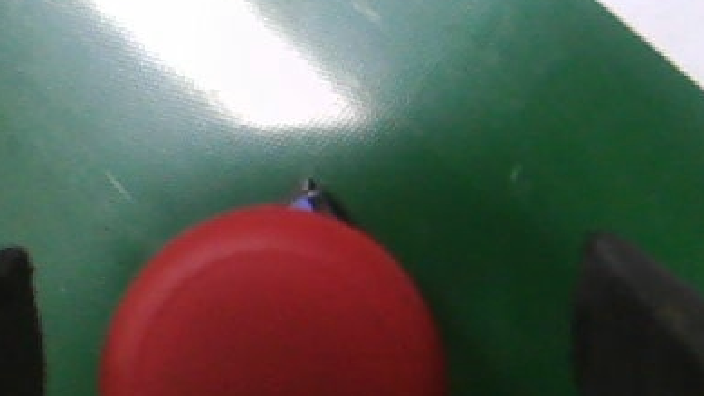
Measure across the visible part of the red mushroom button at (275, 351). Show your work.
Physical span ≈ 4.4 cm
Edge pixels: (102, 351), (444, 351)
Span in pixels = 444 − 102 = 342 px
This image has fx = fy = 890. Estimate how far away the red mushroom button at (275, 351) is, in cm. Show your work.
Depth = focal length × physical span / span in pixels = 890 × 4.4 / 342 = 11.5 cm
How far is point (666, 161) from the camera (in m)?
0.170
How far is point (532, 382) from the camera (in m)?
0.167
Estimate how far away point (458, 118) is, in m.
0.172
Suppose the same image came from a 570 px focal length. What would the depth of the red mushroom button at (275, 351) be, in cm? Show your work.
Depth = focal length × physical span / span in pixels = 570 × 4.4 / 342 = 7.3 cm
